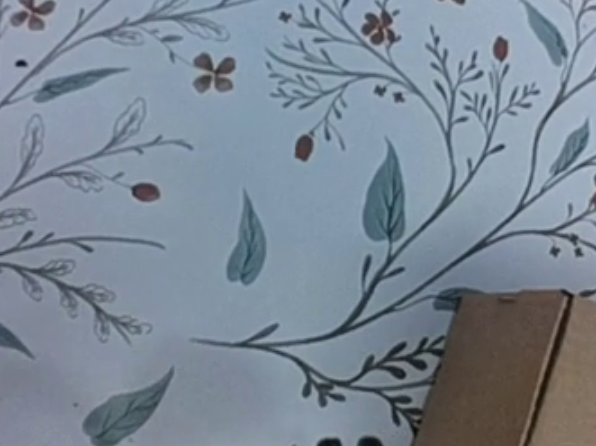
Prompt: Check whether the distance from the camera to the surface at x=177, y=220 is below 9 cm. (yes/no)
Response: no

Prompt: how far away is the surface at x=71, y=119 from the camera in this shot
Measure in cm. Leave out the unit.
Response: 17.3

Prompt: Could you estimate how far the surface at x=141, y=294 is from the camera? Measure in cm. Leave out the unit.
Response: 17.1

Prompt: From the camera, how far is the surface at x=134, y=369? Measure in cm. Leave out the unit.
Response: 16.8

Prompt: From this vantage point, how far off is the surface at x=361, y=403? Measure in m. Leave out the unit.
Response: 0.180

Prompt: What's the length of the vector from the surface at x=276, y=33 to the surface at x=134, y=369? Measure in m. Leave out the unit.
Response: 0.112

